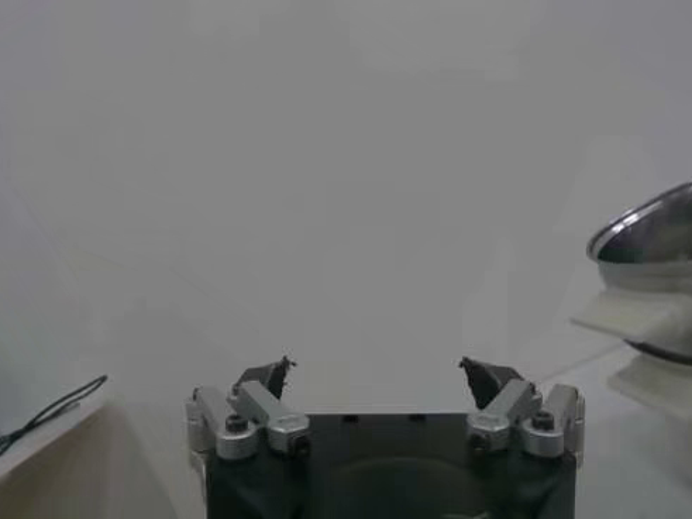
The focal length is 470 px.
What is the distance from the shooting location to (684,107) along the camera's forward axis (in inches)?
24.79

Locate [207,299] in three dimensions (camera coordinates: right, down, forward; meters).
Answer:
(-0.211, 0.061, 0.708)

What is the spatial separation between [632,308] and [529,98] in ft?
1.32

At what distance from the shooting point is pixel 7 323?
74.2cm

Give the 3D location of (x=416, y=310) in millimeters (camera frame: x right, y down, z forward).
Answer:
(104, 76, 688)

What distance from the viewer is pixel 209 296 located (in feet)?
2.32

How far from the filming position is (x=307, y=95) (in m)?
0.65

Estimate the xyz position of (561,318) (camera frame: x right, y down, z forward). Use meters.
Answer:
(0.317, 0.086, 0.676)

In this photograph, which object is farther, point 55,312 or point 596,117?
point 55,312

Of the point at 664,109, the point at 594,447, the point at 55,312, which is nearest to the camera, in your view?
the point at 594,447

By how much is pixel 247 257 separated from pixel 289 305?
95 millimetres

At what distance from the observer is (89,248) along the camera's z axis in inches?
28.08

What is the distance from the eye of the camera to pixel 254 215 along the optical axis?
26.90 inches

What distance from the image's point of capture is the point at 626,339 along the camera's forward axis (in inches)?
12.36

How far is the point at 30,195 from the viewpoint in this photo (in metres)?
0.71

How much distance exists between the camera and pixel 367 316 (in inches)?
27.30

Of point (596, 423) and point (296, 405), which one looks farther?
point (296, 405)

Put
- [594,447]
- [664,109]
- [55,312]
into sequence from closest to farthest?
[594,447]
[664,109]
[55,312]

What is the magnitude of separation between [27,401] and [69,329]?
0.15 m

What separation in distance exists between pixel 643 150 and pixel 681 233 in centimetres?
24.9

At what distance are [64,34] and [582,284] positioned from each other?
0.83m

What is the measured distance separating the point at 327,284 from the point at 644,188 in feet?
1.55

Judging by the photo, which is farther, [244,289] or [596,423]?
[244,289]
